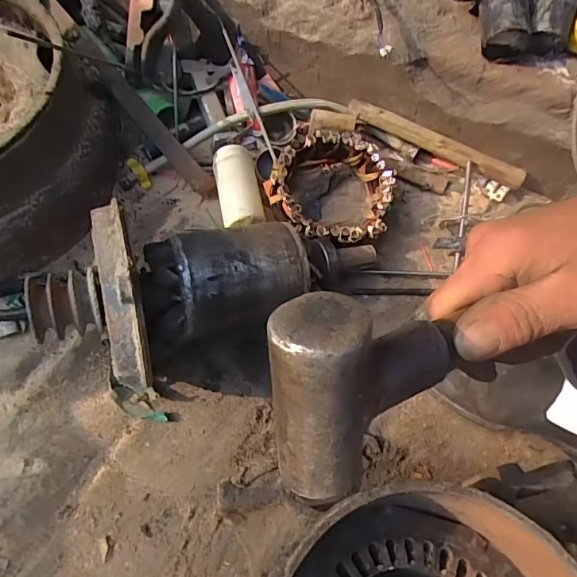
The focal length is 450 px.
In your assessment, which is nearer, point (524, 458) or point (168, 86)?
point (524, 458)

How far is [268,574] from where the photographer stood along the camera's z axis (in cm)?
23.8

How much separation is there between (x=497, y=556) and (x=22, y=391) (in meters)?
0.498

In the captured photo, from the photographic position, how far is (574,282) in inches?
7.81

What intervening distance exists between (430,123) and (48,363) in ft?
1.942

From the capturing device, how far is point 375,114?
64.4cm

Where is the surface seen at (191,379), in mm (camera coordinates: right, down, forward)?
(-113, 106, 525)

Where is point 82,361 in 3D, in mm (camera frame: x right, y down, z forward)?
(-244, 86, 533)

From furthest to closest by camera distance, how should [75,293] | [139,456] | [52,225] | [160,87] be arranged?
[160,87]
[52,225]
[139,456]
[75,293]

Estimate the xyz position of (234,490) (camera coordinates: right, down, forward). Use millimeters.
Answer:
(-32, 122, 271)

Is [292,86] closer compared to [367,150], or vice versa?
[367,150]

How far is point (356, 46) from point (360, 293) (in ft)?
1.094

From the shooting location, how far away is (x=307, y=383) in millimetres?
163

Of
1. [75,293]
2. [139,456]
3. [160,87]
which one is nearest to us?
[75,293]

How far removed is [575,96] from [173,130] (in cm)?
54.0

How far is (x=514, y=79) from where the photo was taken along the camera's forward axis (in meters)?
0.566

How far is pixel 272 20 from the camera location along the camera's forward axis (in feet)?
2.088

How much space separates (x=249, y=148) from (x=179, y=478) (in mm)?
465

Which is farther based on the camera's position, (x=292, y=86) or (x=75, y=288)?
(x=292, y=86)

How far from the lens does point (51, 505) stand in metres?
0.464

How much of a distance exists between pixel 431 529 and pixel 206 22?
72.4 cm

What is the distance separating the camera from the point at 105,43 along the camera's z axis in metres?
0.712

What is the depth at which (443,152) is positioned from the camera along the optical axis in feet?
2.096
